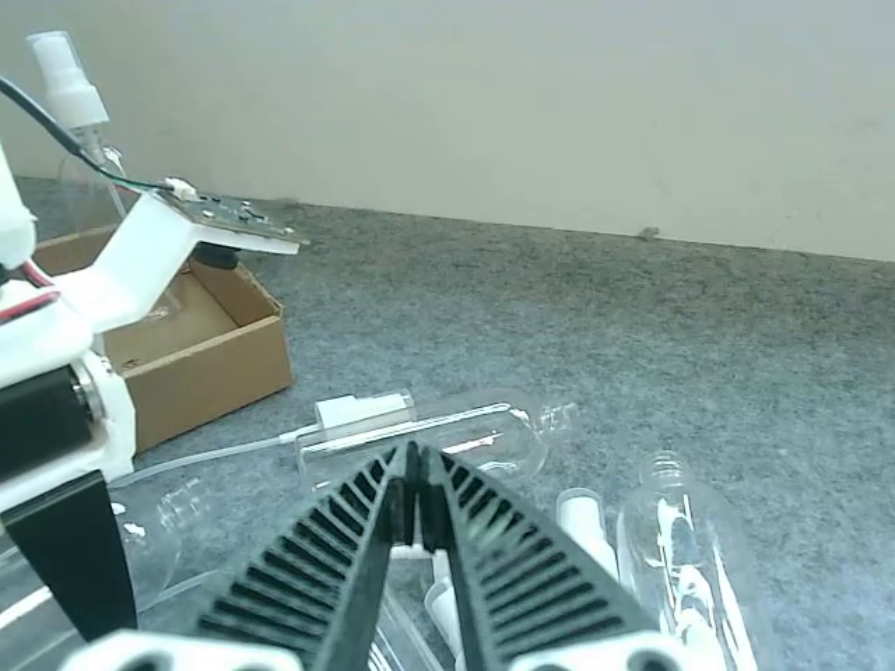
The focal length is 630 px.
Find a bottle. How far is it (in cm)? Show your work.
Location: (501, 432)
Opposite edges: (298, 442), (562, 433)
Span in pixels = sqrt((562 - 298)^2 + (442 - 433)^2) = 264 px
Real span: about 11.8 cm
Depth = focal length * real span / span in pixels = 630 * 11.8 / 264 = 28.2 cm
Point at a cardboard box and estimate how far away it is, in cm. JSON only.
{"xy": [197, 364], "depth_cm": 27.1}
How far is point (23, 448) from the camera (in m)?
0.150
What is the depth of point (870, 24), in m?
0.337
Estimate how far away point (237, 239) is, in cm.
18.9
